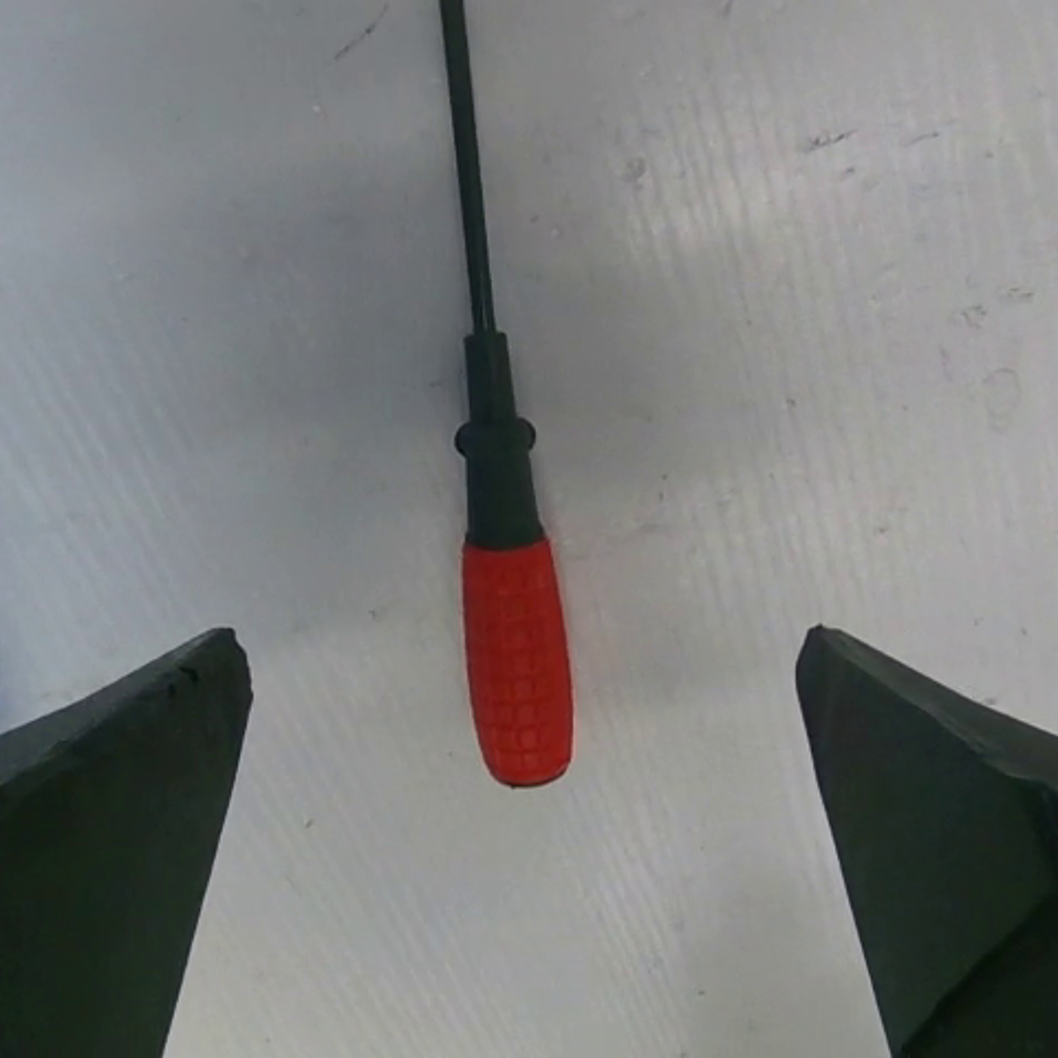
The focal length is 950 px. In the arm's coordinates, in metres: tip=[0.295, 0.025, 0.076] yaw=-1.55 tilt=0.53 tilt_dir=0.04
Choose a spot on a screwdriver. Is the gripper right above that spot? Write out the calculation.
Screwdriver: at (516, 662)
Where the gripper would land: (532, 532)
Offset right in the image: about -0.004 m
Offset up in the image: about -0.027 m
Image right, in the arm's axes = (cos(yaw), sin(yaw)) = (cos(-1.55), sin(-1.55)) = (0.021, -1.000)
Image up, in the arm's axes = (-sin(yaw), cos(yaw)) = (1.000, 0.021)
Move = offset right * image right + offset up * image up = -0.004 * (0.021, -1.000) + (-0.027) * (1.000, 0.021) = (-0.027, 0.003) m
Target = tip + move = (0.295, 0.025) + (-0.027, 0.003) = (0.268, 0.028) m
Length of the move = sqrt((-0.027)^2 + 0.003^2) = 0.027 m
Lined up (within 0.02 m)? 0.027 >= 0.02, so no
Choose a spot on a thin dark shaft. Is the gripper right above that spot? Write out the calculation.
Thin dark shaft: at (472, 166)
Where the gripper would land: (532, 532)
Offset right in the image: about -0.011 m
Offset up in the image: about 0.072 m
Image right, in the arm's axes = (cos(yaw), sin(yaw)) = (cos(-1.55), sin(-1.55)) = (0.021, -1.000)
Image up, in the arm's axes = (-sin(yaw), cos(yaw)) = (1.000, 0.021)
Move = offset right * image right + offset up * image up = -0.011 * (0.021, -1.000) + 0.072 * (1.000, 0.021) = (0.072, 0.013) m
Target = tip + move = (0.295, 0.025) + (0.072, 0.013) = (0.367, 0.038) m
Length of the move = sqrt(0.072^2 + 0.013^2) = 0.073 m
Lined up (within 0.02 m)? 0.073 >= 0.02, so no
